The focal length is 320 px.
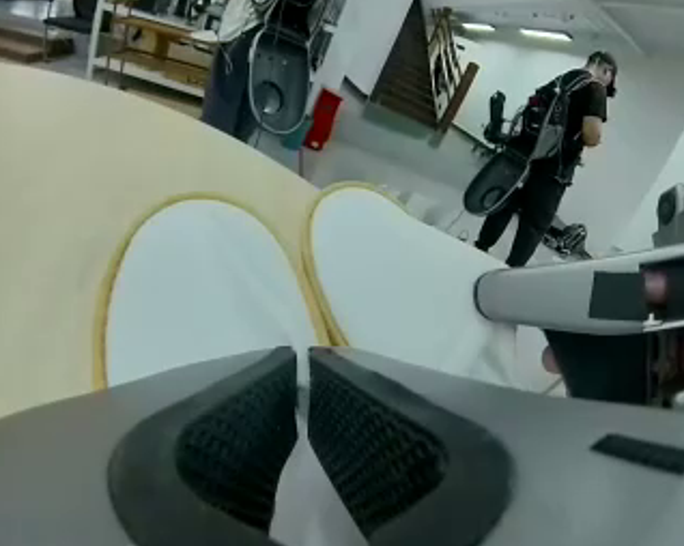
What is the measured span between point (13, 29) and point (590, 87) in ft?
15.060

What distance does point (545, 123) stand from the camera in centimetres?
153.7

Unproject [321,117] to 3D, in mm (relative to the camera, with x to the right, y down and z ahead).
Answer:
(-152, -1296, 2494)

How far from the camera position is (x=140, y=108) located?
32.2 cm

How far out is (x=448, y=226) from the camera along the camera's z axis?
8.452ft

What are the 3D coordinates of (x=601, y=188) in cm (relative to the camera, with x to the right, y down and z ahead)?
(339.0, -90.0, 361.5)

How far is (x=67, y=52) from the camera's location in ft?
6.684

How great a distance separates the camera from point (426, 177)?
3431 mm

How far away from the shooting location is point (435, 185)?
10.818ft

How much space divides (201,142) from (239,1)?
1244mm

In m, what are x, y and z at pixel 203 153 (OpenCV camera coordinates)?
(-0.149, -0.124, 0.310)

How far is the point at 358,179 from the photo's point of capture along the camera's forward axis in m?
2.556

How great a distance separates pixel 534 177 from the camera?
1.781 metres

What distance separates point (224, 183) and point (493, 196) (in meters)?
2.022

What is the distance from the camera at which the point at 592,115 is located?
1391 millimetres
